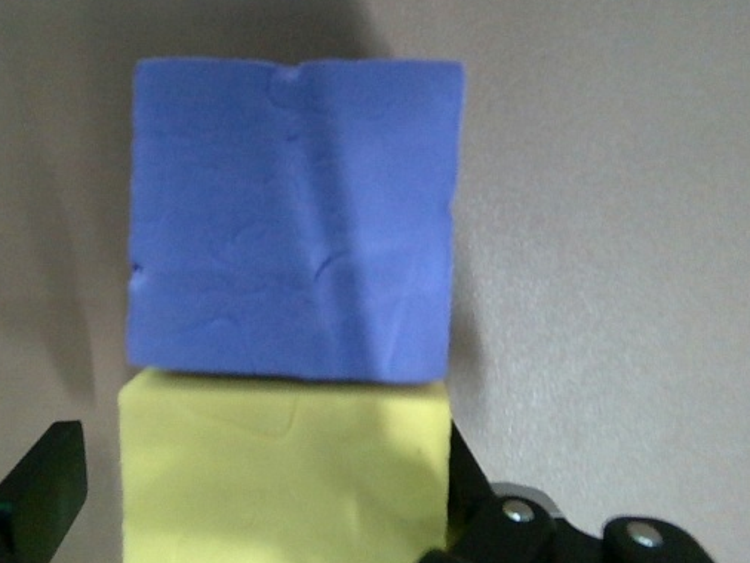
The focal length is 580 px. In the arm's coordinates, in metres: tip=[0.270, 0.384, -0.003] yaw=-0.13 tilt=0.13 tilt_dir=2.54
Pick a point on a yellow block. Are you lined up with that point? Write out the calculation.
Yellow block: at (251, 474)
Spot straight below the gripper: (254, 425)
Gap right in the image ≈ 0.010 m
Gap up in the image ≈ 0.015 m (measured parallel to the ground, though from here the point appears below the landing spot)
Image right, in the arm's axes = (cos(yaw), sin(yaw)) = (cos(-0.13), sin(-0.13)) = (0.992, -0.130)
Image up, in the arm's axes = (-sin(yaw), cos(yaw)) = (0.130, 0.992)
Move = gap right * image right + gap up * image up = 0.010 * (0.992, -0.130) + 0.015 * (0.130, 0.992) = (0.012, 0.014) m
Goal = tip + move = (0.270, 0.384) + (0.012, 0.014) = (0.282, 0.398) m
Length of the move = sqrt(0.012^2 + 0.014^2) = 0.018 m
Lined up (within 0.02 m)? 0.018 < 0.02, so yes
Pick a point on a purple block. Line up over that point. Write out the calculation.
Purple block: at (294, 185)
Spot straight below the gripper: (254, 425)
Gap right in the image ≈ 0.018 m
Gap up in the image ≈ 0.069 m
Image right, in the arm's axes = (cos(yaw), sin(yaw)) = (cos(-0.13), sin(-0.13)) = (0.992, -0.130)
Image up, in the arm's axes = (-sin(yaw), cos(yaw)) = (0.130, 0.992)
Move = gap right * image right + gap up * image up = 0.018 * (0.992, -0.130) + 0.069 * (0.130, 0.992) = (0.027, 0.066) m
Goal = tip + move = (0.270, 0.384) + (0.027, 0.066) = (0.297, 0.450) m
Length of the move = sqrt(0.027^2 + 0.066^2) = 0.071 m
Lined up before the move (within 0.02 m)? 0.071 >= 0.02, so no
